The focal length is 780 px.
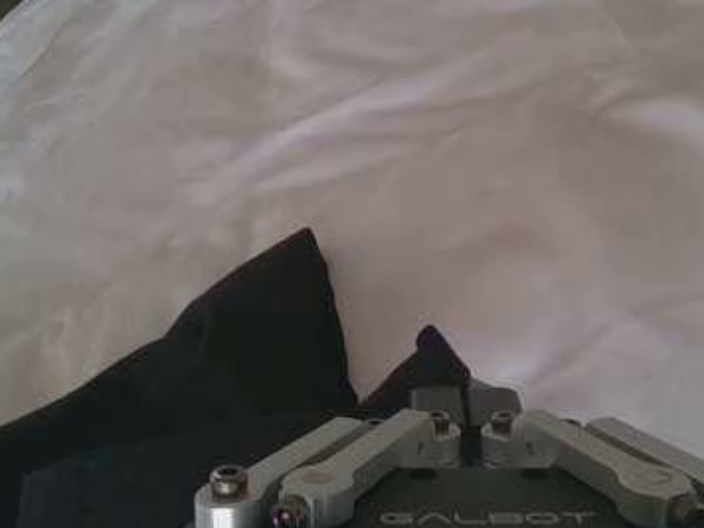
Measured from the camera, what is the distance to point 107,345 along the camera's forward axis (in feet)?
1.487

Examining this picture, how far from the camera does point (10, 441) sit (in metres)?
0.393

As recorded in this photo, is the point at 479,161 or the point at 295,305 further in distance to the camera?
the point at 479,161

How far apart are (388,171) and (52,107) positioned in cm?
55.2

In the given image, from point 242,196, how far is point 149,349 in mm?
154

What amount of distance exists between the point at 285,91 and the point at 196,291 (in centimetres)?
21.4

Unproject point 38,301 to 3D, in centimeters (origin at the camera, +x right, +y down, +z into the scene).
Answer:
(-21.1, 2.5, 54.6)

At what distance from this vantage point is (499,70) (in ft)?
1.563

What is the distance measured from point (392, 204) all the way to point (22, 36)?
113.9 centimetres

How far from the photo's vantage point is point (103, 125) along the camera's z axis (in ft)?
2.358

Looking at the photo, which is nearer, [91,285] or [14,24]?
[91,285]

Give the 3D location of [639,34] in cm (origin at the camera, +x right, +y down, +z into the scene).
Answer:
(16.3, -13.1, 42.1)

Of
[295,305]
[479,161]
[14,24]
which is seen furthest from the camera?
[14,24]

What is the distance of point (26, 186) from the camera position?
68.7cm

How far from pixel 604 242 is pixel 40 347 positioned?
34.6cm

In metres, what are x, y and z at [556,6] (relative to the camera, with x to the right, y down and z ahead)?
(0.137, -0.172, 0.500)

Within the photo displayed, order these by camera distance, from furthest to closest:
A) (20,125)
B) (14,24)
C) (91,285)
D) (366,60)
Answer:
(14,24) → (20,125) → (366,60) → (91,285)

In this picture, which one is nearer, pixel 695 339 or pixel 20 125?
pixel 695 339

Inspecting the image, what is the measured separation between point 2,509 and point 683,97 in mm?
364

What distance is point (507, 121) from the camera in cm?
41.3

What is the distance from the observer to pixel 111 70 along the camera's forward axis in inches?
34.08

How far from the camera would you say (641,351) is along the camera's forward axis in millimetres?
256

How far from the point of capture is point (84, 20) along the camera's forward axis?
1.145 meters
